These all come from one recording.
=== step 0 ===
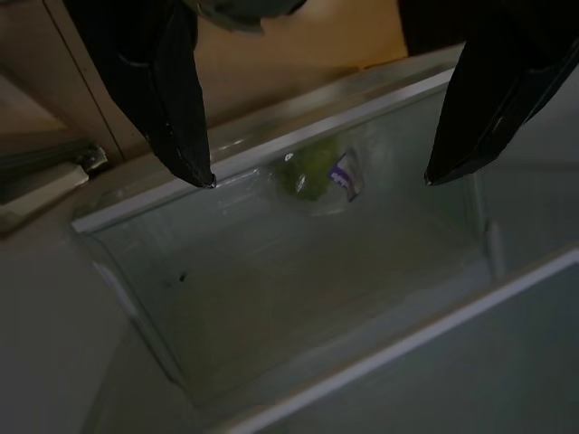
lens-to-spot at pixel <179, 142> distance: 8.3cm
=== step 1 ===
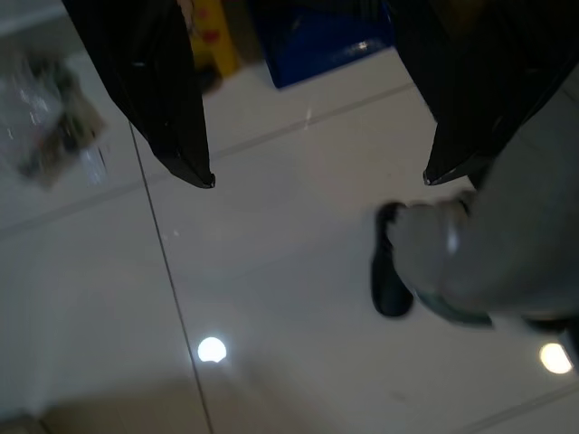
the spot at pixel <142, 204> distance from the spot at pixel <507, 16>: 63.9cm
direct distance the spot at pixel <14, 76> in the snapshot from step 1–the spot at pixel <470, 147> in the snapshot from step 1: 74.6cm
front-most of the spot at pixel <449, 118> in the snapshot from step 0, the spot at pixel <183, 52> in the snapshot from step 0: The spot at pixel <183, 52> in the snapshot from step 0
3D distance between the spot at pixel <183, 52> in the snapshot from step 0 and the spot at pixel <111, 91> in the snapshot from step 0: 1.7cm
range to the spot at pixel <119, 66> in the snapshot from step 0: 6.7cm
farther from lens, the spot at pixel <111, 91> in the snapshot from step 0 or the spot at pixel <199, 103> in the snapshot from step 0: The spot at pixel <199, 103> in the snapshot from step 0
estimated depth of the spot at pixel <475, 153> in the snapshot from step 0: 8.6cm
